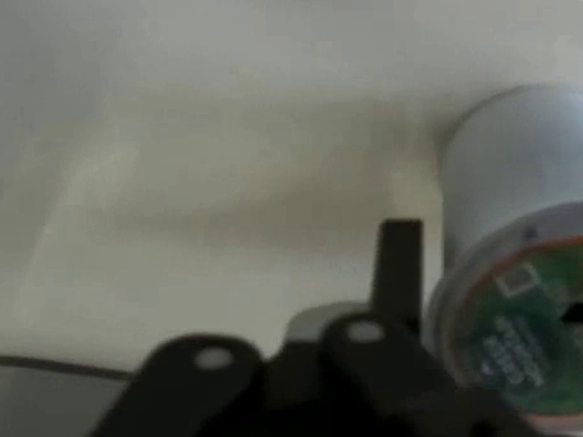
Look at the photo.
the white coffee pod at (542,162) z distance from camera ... 14.6 centimeters
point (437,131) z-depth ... 17.5 centimeters
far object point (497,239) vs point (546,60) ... Point (546,60)
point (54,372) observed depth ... 21.0 centimeters
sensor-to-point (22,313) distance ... 20.8 centimeters
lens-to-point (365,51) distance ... 16.6 centimeters
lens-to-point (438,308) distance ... 14.4 centimeters
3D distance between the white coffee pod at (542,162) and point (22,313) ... 11.7 centimeters
